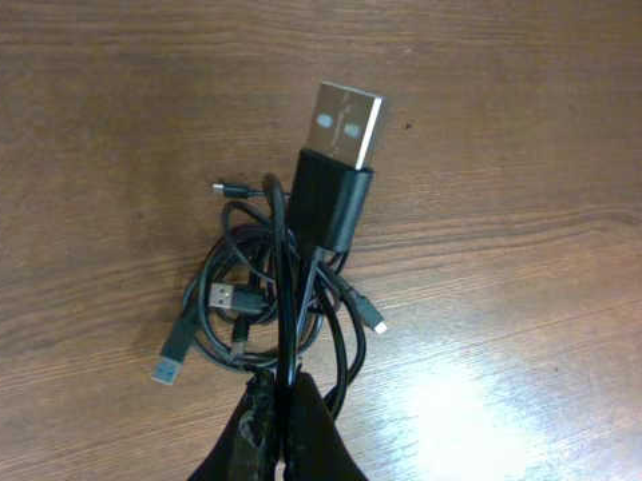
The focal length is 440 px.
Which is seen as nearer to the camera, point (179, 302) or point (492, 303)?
point (179, 302)

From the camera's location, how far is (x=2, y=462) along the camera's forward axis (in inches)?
8.77

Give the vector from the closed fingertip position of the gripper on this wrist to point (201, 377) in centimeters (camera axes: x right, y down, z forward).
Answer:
(-6.8, 5.3, 17.4)

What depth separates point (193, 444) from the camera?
0.264 metres

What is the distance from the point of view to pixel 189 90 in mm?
278

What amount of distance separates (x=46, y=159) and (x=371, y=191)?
0.215 metres

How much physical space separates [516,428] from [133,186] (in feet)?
1.156

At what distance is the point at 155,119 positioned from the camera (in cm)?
26.8

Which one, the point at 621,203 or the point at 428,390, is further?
the point at 621,203

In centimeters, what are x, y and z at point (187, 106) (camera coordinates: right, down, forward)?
(-8.7, -8.7, 27.6)

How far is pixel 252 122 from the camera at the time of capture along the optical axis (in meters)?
0.293

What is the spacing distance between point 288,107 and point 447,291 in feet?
0.612

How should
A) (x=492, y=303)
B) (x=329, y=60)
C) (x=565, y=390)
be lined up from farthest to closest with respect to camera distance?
(x=565, y=390) > (x=492, y=303) > (x=329, y=60)

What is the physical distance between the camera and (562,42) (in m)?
0.422

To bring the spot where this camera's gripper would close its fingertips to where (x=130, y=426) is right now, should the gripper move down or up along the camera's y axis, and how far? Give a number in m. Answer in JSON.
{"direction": "down", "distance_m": 0.077}

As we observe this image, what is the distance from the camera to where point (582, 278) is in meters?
0.410

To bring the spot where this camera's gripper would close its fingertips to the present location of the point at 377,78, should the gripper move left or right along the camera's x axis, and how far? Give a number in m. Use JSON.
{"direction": "right", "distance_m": 0.051}

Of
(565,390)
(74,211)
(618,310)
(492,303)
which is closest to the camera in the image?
(74,211)

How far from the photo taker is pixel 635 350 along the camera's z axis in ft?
1.423

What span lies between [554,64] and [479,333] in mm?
260

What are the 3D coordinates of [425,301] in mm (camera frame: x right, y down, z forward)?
(80, 47, 340)

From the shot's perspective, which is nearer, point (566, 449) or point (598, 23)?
point (566, 449)

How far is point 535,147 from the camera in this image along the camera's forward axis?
39.8cm

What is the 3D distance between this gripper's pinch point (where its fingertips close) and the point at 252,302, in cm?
18.0

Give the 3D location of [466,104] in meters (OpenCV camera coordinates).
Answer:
(0.120, -0.113, 0.370)

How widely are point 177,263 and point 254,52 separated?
154 mm

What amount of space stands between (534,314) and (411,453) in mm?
160
